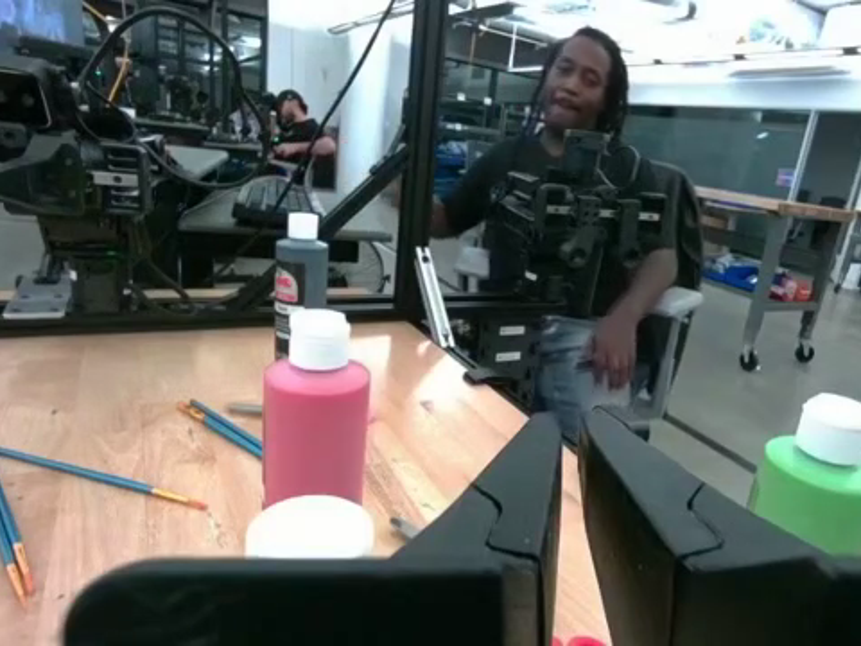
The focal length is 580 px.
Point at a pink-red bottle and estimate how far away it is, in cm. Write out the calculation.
Pixel: (316, 384)
Opposite edges: (264, 408), (368, 408)
Size in the image = 368 - 264 = 104 px
Real size ≈ 4.7 cm
Depth = focal length · real size / size in the image = 580 · 4.7 / 104 = 26.2 cm
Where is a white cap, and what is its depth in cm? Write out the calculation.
Pixel: (834, 429)
Opposite edges: (824, 459), (845, 396)
Size in the image = √((845 - 824)² + (459 - 396)²) = 66 px
Real size ≈ 3.0 cm
Depth = focal length · real size / size in the image = 580 · 3.0 / 66 = 26.4 cm
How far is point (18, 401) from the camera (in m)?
0.475
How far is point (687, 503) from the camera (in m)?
0.069
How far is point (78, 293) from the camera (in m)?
0.628
